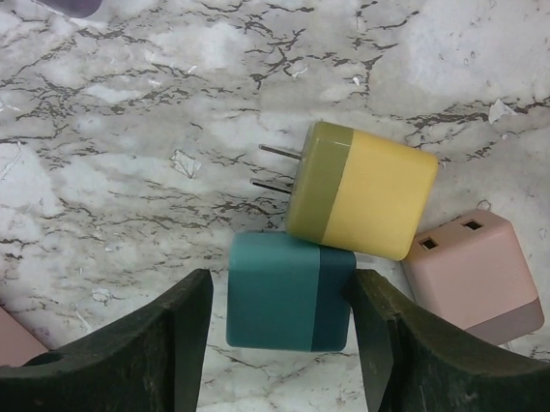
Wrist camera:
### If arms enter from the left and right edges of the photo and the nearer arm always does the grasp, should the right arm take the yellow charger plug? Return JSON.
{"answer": "yes"}

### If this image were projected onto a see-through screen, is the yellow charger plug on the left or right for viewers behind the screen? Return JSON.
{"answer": "left"}

